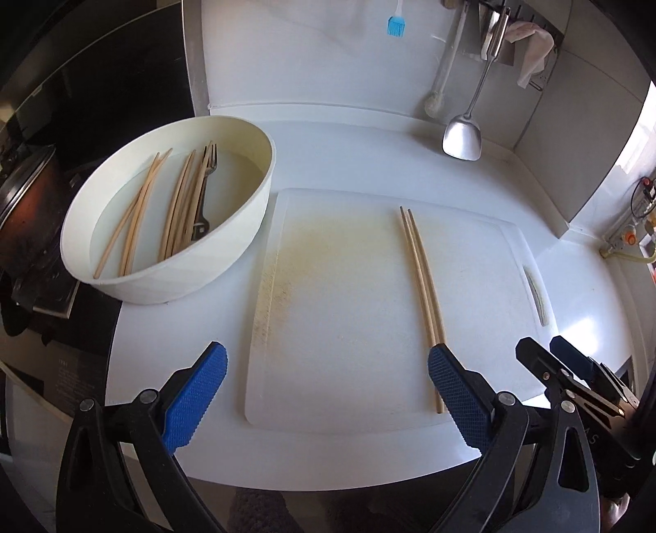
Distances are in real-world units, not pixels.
What is the direct line distance between the spot at pixel (301, 66) and the spot at pixel (344, 95)?
Answer: 10.6 cm
Is the spot at pixel (260, 359) at a shallower depth than the spot at pixel (407, 176)?
Answer: Yes
Between the spot at pixel (301, 66) and the spot at pixel (394, 106), which is at greater depth?
Answer: The spot at pixel (394, 106)
Any idea how far the spot at pixel (458, 84) is from the spot at pixel (394, 106)?
Answer: 15.9 cm
What distance is there between the spot at pixel (260, 359) and the spot at pixel (407, 176)?
Answer: 34.1 cm
If I'm looking through this camera, how far away is the spot at pixel (458, 84)?
Answer: 36.0 cm
is the camera less than 20 cm away from the spot at pixel (344, 95)
Answer: No
